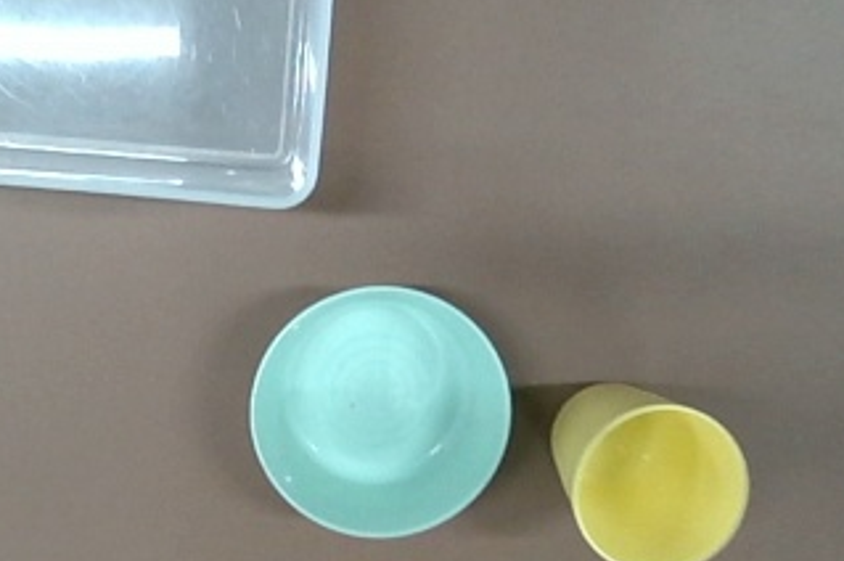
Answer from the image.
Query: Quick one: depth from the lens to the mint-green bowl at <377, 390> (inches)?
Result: 20.1 in.
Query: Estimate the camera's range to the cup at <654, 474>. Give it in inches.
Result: 19.7 in.
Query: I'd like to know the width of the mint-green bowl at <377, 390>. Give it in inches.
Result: 4.8 in.
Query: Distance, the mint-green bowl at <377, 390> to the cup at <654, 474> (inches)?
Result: 5.6 in.
